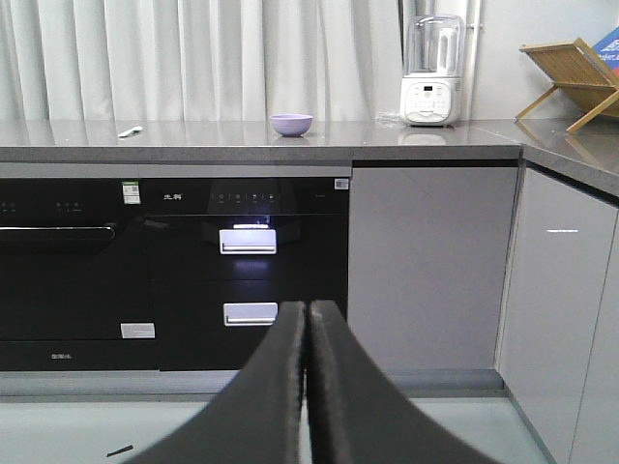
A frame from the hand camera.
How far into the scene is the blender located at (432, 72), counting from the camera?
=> ~1.64 meters
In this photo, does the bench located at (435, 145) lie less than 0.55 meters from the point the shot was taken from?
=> No
